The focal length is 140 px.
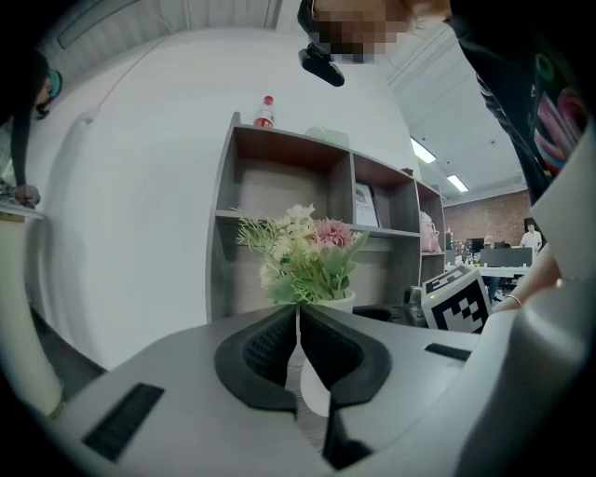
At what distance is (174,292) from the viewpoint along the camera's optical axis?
1.040ft

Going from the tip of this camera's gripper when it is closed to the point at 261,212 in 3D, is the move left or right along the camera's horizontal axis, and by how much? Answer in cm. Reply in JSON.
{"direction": "left", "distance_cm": 12.3}

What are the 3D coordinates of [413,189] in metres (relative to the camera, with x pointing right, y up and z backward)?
(0.460, 0.188, -0.455)

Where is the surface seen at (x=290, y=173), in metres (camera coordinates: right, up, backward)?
(-0.030, 0.211, -0.448)

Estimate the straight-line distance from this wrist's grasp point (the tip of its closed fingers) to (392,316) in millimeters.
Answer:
141

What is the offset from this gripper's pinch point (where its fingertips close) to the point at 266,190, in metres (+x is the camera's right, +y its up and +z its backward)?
(-0.109, 0.198, -0.315)

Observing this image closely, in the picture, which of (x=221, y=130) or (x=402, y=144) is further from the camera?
(x=402, y=144)

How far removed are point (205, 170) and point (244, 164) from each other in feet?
0.41

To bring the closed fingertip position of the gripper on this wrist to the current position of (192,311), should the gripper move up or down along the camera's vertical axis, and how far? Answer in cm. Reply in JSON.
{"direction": "down", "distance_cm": 16.9}

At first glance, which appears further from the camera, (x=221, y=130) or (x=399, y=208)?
(x=399, y=208)

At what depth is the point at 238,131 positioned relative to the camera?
289 millimetres

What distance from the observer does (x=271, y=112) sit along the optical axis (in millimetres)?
373

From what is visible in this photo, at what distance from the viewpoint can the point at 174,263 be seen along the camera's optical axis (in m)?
0.33

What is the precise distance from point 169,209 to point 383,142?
3.202 feet

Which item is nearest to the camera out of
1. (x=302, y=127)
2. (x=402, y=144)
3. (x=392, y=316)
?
(x=392, y=316)

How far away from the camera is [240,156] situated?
394mm

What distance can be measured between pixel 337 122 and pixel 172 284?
0.87 meters

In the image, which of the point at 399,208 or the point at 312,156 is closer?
the point at 312,156

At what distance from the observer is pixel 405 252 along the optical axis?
0.48 m

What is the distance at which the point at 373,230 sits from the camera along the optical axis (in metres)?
0.35

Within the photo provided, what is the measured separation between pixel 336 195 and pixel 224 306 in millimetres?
464

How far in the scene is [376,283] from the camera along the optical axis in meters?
0.52

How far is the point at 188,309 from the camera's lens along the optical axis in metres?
0.32

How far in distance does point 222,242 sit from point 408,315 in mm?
379

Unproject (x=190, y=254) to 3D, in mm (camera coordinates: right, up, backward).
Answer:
(-309, -53, -341)

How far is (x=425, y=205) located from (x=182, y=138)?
111.9 cm

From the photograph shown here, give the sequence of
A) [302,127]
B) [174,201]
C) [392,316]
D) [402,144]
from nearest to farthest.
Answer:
[392,316] → [174,201] → [302,127] → [402,144]
